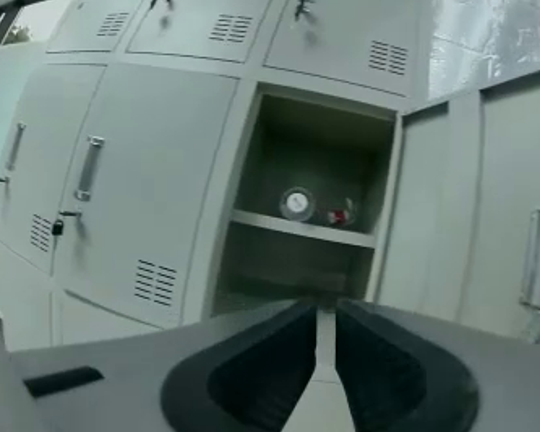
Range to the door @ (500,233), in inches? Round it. approx. 7 inches
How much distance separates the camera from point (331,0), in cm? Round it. approx. 35 centimetres
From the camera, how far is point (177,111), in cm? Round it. approx. 39 centimetres
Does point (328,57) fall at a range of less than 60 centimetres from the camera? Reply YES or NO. YES
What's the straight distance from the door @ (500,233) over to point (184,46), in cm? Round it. approx. 55 centimetres
